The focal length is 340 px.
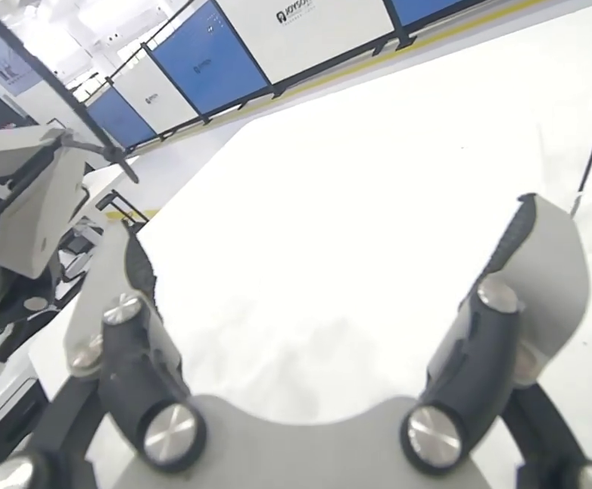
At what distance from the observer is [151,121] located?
3.760 m

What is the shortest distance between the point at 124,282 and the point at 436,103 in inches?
14.77

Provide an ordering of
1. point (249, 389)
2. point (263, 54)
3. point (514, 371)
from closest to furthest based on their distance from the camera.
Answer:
point (514, 371) < point (249, 389) < point (263, 54)

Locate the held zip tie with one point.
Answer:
[15, 50]

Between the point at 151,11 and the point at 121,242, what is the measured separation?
243.23 inches

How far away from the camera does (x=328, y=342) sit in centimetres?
25.3

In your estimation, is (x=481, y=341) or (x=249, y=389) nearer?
(x=481, y=341)

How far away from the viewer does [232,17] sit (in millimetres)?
2209

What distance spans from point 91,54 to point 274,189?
5.813 metres

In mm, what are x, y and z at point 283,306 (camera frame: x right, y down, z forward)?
(-9, 51, 302)

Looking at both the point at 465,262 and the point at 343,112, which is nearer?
the point at 465,262

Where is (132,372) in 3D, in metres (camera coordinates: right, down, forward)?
(-0.032, 0.025, 0.076)

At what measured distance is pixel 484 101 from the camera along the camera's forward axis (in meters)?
0.310

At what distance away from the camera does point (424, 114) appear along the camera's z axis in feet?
1.167

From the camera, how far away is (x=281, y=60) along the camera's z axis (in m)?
2.303

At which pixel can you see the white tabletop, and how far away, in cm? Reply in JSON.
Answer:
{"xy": [355, 183], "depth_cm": 34.8}

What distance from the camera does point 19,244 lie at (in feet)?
0.416

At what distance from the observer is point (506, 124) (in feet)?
0.899

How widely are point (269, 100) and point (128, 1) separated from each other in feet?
12.334
